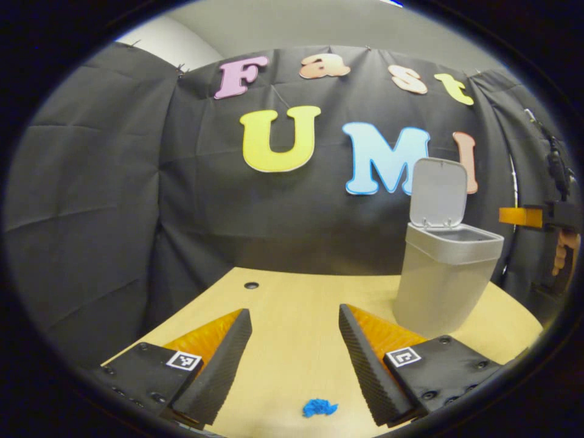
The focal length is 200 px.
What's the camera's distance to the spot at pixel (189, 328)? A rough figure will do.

40 centimeters

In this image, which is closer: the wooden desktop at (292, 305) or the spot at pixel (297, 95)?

the wooden desktop at (292, 305)

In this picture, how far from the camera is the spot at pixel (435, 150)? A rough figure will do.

66 centimeters

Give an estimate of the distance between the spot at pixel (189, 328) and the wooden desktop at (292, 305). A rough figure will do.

34 centimeters

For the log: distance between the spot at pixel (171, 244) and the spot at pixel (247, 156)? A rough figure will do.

66 centimeters

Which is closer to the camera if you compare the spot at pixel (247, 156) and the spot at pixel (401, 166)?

the spot at pixel (401, 166)

